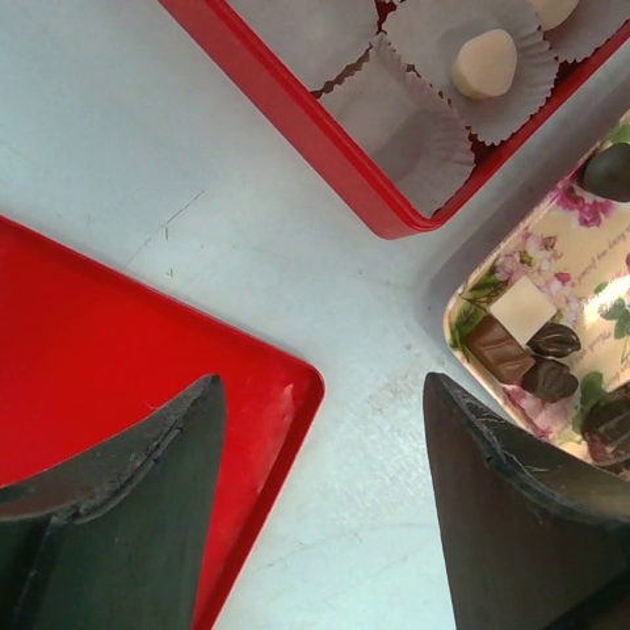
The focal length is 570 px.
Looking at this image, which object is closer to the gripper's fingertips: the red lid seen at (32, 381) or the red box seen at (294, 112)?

the red box

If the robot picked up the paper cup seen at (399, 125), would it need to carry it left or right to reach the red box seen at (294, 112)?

left

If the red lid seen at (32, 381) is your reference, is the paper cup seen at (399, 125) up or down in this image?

up

